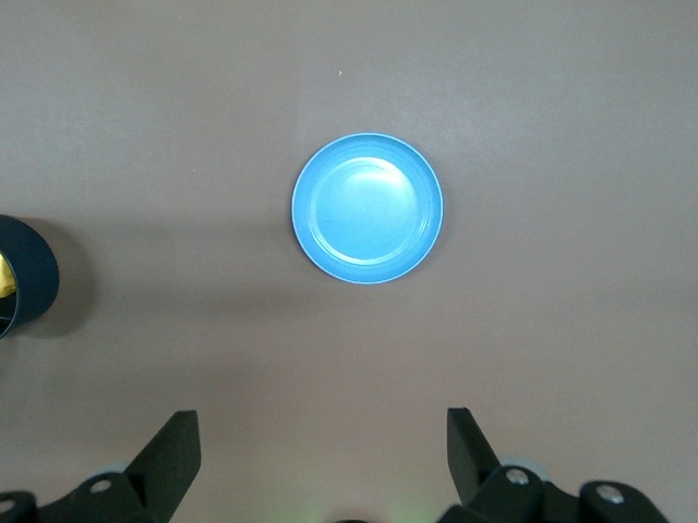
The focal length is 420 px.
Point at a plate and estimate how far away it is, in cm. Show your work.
Position in the image: (366, 206)
Edges: (292, 208), (442, 208)
Size in the image = 442 - 292 = 150 px
Real size ~ 19.7 cm
Depth = focal length * real size / size in the image = 420 * 19.7 / 150 = 55.2 cm
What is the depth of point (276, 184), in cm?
56.7
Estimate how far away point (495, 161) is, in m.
0.561
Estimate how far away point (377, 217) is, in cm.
57.1
